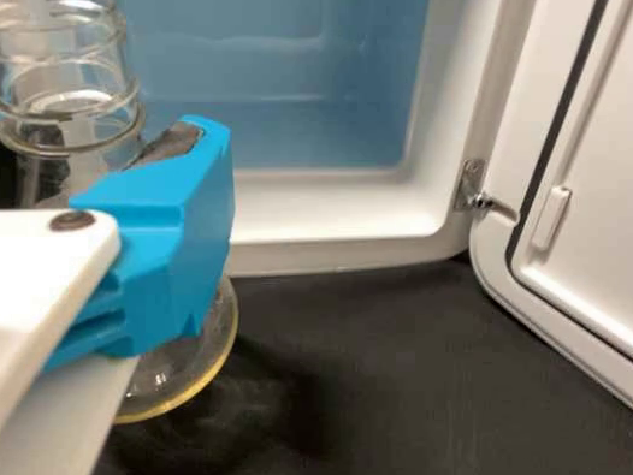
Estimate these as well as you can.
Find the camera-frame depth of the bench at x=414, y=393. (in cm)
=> Roughly 25.4 centimetres from the viewpoint.
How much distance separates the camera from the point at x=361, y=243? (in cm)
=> Maybe 31.1 centimetres.
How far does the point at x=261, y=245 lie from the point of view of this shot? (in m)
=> Somewhere near 0.301 metres.
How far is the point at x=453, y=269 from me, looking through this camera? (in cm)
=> Roughly 32.9 centimetres.
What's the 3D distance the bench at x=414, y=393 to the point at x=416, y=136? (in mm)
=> They're about 170 millimetres apart.
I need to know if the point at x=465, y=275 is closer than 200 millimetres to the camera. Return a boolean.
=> False
